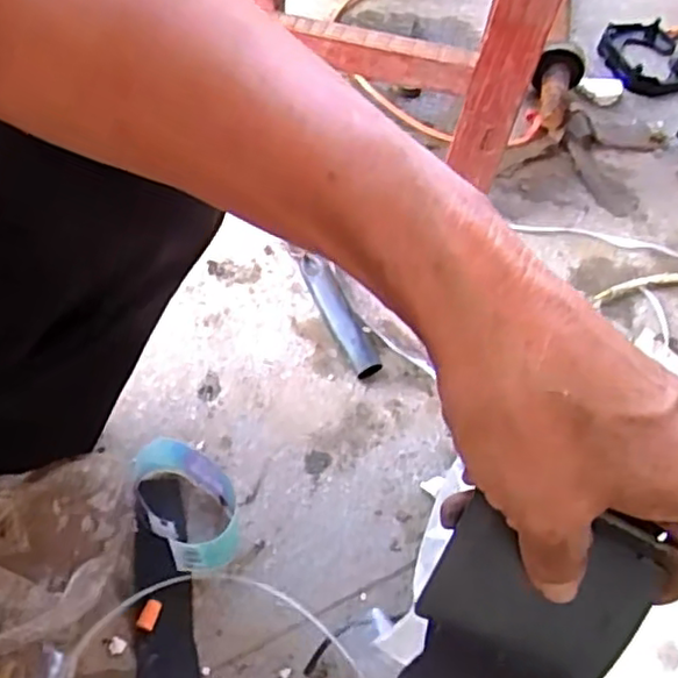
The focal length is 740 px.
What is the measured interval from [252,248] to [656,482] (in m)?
0.457

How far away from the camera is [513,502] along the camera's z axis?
21.2cm

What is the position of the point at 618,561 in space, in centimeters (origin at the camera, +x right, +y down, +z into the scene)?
(9.4, 7.5, 25.7)

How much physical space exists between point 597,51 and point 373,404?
47.7 centimetres

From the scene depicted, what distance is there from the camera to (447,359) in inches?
7.86

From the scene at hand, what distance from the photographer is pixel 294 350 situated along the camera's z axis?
0.573 meters

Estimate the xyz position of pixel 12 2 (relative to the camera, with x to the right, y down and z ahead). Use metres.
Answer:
(-0.089, -0.092, 0.196)

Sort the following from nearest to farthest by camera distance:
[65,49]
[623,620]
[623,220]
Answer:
[65,49], [623,620], [623,220]

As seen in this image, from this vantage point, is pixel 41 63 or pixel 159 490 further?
pixel 159 490

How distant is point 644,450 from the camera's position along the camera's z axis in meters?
0.204

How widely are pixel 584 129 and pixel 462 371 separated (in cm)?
57.5

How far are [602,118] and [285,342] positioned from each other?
0.394 metres

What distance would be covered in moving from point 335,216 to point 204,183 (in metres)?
0.045

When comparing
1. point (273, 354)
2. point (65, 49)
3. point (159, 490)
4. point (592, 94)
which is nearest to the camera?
point (65, 49)

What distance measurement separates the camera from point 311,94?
7.90 inches

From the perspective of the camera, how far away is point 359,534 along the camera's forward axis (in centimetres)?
50.3

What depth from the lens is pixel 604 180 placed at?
685 mm

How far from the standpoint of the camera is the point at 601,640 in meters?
0.264

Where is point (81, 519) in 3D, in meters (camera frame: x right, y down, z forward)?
(-0.171, 0.120, 0.482)

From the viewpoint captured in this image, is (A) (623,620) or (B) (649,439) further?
(A) (623,620)

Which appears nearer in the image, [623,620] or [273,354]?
[623,620]

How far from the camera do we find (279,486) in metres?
0.514

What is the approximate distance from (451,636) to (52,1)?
241 mm
